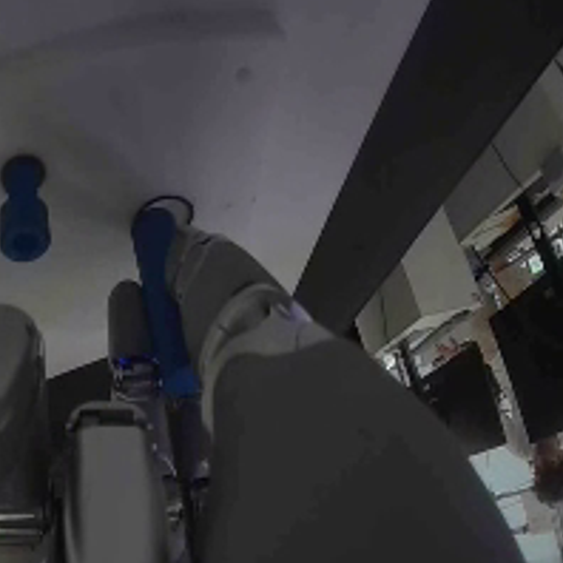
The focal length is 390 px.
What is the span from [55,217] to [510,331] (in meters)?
1.21

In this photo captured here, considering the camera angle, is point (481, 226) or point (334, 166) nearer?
point (334, 166)

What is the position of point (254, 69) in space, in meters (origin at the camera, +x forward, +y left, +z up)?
(0.107, 0.007, 0.049)

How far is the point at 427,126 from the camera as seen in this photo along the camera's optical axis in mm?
168

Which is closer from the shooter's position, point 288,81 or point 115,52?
point 115,52

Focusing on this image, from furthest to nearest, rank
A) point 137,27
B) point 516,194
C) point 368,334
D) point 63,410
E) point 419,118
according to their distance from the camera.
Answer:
point 368,334 > point 516,194 > point 63,410 > point 419,118 > point 137,27

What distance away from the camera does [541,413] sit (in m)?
0.94

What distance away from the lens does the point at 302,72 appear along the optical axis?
0.12 meters

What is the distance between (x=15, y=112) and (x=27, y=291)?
0.07m

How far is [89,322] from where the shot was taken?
0.17 meters

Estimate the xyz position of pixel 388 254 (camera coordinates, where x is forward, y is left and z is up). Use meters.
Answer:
(0.275, -0.076, 0.018)

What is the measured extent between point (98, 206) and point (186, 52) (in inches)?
1.98

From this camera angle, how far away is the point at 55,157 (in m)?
0.10

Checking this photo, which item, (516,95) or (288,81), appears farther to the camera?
(516,95)

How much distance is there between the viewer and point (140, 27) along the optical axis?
3.26 inches

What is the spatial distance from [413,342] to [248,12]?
5.828 ft

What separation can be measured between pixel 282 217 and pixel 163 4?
0.11 metres

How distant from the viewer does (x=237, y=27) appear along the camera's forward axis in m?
0.10

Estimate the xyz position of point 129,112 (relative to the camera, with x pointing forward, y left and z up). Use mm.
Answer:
(98, 39, 38)

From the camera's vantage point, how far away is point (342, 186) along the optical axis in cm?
18.2

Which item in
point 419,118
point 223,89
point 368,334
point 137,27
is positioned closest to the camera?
point 137,27

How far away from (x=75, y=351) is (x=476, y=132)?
0.751 ft

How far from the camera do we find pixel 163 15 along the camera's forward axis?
0.277 ft
